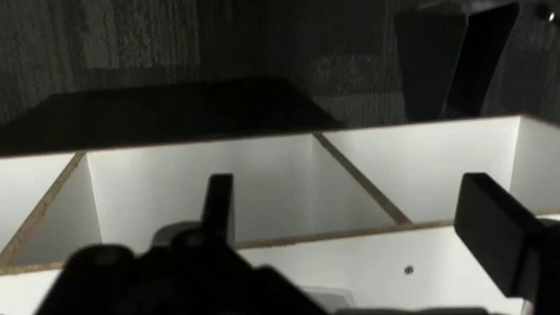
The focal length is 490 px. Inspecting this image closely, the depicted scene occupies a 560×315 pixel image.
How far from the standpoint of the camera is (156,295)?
0.110m

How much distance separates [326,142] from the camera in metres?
0.601

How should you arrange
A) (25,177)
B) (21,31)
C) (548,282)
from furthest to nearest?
(21,31), (25,177), (548,282)

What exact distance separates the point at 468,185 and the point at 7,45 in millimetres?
1003

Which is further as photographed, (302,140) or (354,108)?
(354,108)

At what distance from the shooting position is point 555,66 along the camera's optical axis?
1220mm

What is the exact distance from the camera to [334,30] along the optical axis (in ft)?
3.431

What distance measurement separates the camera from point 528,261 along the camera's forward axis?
0.414 feet

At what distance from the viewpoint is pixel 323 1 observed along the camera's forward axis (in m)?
1.025

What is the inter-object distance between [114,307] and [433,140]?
2.062 ft

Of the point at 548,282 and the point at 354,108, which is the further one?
the point at 354,108

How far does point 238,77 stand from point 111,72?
25.5 cm

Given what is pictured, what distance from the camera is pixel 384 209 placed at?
40.5cm

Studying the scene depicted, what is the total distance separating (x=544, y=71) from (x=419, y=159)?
0.743 meters

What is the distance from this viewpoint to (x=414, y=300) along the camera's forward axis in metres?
0.375

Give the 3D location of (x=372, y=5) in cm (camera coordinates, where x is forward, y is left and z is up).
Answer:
(104.4, -19.2, 31.7)

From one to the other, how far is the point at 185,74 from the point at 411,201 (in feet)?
1.806

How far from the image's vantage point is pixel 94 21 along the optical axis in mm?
956

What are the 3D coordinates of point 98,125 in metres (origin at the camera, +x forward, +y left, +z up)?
(0.757, 0.281, 0.049)

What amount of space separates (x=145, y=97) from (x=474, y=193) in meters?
0.826

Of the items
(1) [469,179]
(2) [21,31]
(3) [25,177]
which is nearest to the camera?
(1) [469,179]

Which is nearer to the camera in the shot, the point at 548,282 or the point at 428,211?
the point at 548,282

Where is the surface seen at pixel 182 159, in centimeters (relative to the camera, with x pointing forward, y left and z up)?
(62.9, 12.6, -0.2)
